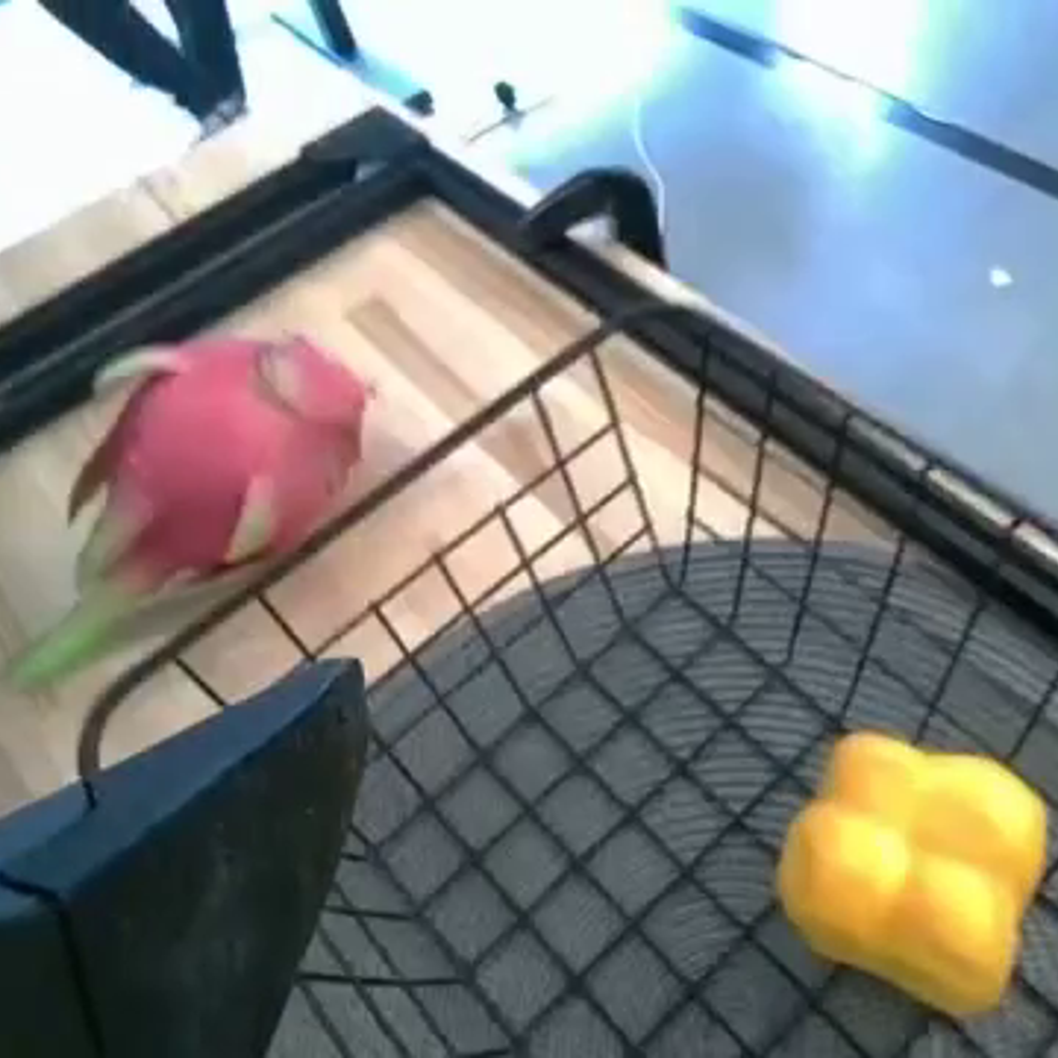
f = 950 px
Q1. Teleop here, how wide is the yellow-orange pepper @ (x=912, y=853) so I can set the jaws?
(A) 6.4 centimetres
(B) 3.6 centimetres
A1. (A) 6.4 centimetres

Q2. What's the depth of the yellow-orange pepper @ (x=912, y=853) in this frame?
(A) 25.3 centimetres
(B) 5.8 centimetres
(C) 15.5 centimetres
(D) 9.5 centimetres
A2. (A) 25.3 centimetres

